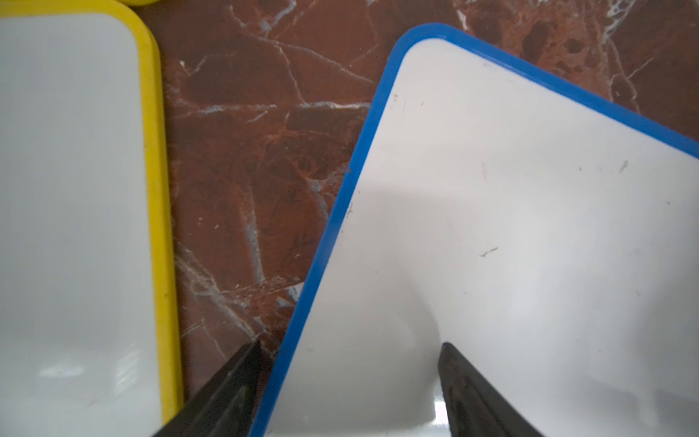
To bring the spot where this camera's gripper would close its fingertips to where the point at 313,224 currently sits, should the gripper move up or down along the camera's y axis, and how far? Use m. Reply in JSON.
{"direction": "up", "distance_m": 0.048}

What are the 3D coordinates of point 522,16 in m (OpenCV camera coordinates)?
(0.079, -0.085, 0.110)

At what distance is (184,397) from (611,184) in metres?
0.197

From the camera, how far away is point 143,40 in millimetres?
95

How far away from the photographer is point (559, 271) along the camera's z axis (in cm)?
10.4

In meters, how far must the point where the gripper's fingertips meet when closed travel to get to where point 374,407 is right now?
0.024

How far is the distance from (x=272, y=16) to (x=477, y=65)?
89 millimetres

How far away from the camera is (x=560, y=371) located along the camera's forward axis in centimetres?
10.3

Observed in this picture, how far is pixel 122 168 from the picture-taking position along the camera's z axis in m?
0.094

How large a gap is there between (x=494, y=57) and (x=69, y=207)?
0.588 feet

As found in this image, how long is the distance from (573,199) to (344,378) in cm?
12.0

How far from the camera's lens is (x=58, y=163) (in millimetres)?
93

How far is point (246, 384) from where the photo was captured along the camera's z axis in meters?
0.082

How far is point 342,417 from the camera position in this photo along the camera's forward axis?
9.8 centimetres

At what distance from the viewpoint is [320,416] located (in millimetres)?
97

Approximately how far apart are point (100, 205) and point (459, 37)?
158 millimetres

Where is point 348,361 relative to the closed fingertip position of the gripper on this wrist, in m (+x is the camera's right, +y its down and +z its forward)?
(0.000, 0.004, 0.003)

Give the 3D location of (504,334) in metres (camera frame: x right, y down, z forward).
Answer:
(0.065, 0.046, 0.101)

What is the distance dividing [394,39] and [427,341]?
120 millimetres

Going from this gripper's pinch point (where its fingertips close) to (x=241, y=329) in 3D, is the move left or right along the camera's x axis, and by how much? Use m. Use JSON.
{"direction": "left", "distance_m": 0.042}

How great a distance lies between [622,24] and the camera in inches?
4.44

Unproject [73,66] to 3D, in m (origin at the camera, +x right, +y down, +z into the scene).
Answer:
(-0.105, -0.054, 0.094)
